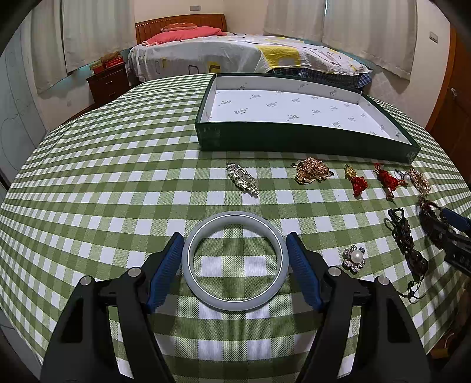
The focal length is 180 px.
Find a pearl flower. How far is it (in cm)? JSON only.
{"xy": [355, 258], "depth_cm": 10.8}
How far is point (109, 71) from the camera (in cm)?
126.4
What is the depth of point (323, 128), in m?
0.163
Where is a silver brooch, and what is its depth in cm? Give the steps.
Position in the image: (242, 178)
Edge pixels: (235, 186), (248, 173)
Apparent span = sqrt((248 - 235)^2 + (186 - 173)^2) = 18 px
Actual span ≈ 1.7 cm
Distance from the camera = focal length * actual span / apparent span = 180 * 1.7 / 18 = 17.0 cm
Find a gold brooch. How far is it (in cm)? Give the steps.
Position in the image: (313, 170)
Edge pixels: (308, 157), (315, 180)
Apparent span = sqrt((315 - 308)^2 + (180 - 157)^2) = 24 px
Actual span ≈ 2.3 cm
Distance from the camera = focal length * actual span / apparent span = 180 * 2.3 / 24 = 17.2 cm
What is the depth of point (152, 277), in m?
0.069
